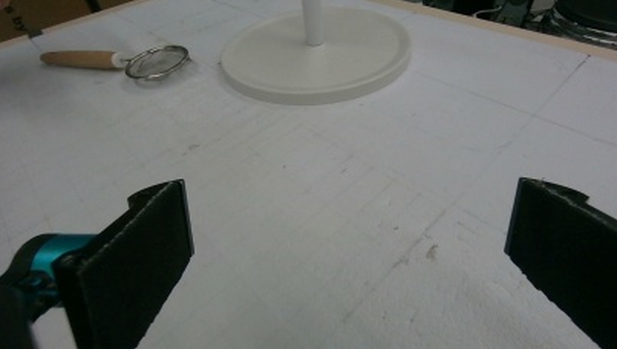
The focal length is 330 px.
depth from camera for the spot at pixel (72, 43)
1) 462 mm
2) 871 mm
1) 462 mm
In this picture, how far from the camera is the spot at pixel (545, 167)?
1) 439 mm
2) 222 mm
2) 222 mm
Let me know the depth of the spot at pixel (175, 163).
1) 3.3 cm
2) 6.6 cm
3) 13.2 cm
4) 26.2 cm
4) 26.2 cm
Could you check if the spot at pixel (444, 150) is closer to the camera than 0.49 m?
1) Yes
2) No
1) Yes
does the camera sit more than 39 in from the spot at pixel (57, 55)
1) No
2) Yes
1) No
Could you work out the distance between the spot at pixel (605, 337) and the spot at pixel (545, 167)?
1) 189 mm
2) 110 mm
1) 189 mm
